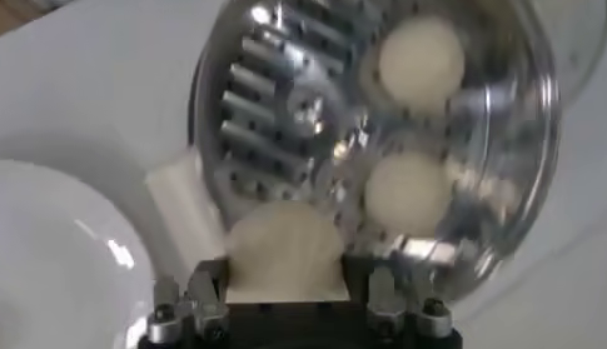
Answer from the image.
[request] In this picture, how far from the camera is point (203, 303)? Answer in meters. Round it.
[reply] around 0.16 meters
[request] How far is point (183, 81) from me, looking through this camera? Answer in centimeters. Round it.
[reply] around 48 centimeters
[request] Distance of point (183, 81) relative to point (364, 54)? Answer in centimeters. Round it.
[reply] around 22 centimeters
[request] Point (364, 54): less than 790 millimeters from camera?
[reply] yes
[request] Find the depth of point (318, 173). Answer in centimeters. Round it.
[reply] around 37 centimeters
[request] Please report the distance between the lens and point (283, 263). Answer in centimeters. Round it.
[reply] around 23 centimeters
